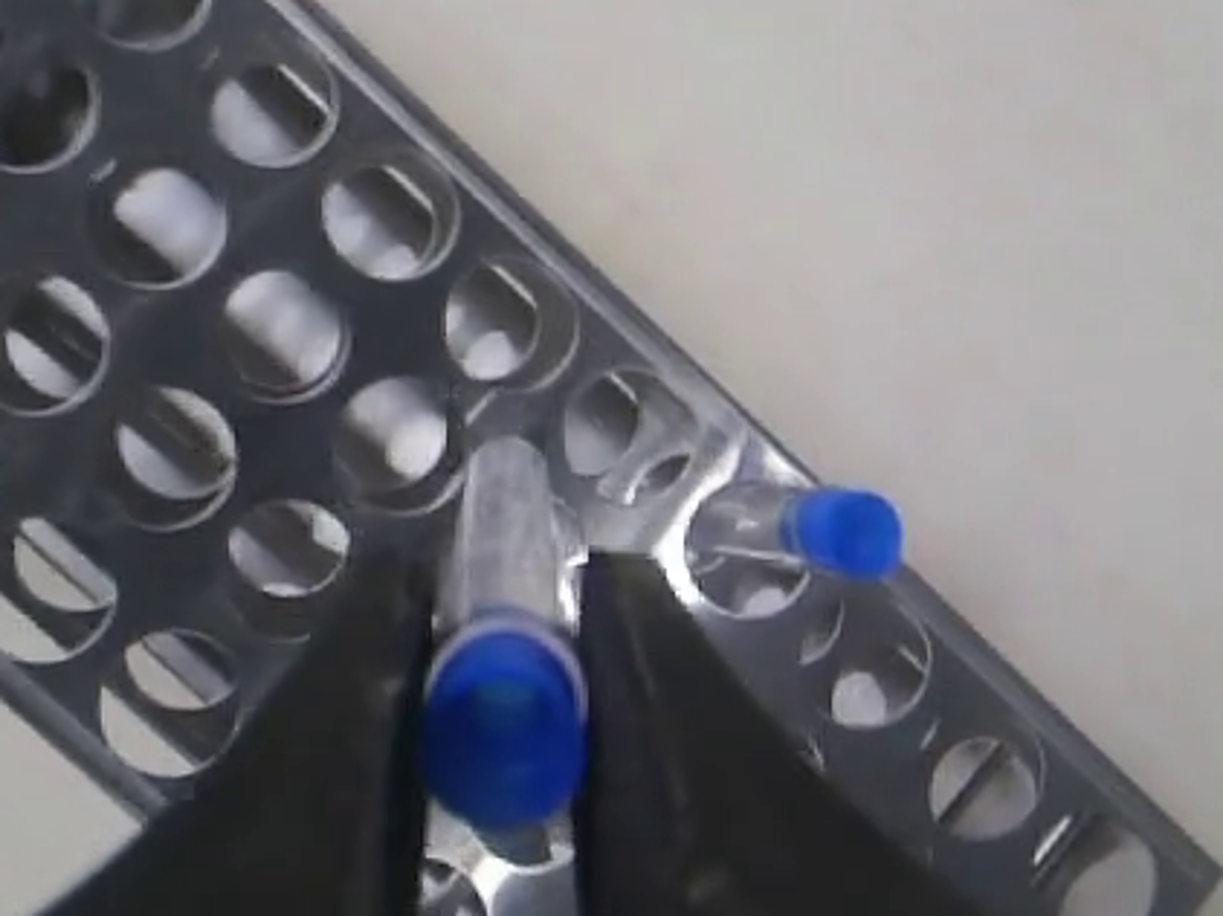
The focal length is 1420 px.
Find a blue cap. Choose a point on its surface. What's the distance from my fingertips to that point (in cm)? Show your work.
Where the fingertips would meet: pixel (508, 657), depth ≈ 12.0 cm
Blue cap: pixel (502, 714), depth ≈ 10.0 cm
Ahead = object depth - fingertip depth = 10.0 - 12.0 = -2.0 cm
Right of the fingertips ≈ 0.0 cm
Down from the fingertips ≈ -0.1 cm
Straight-line distance = √(ahead² + right² + down²) = √((-2.0)² + 0.0² + (-0.1)²) = 2.0 cm
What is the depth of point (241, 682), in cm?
22.2
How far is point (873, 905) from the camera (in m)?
0.07
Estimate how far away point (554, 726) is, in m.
0.10
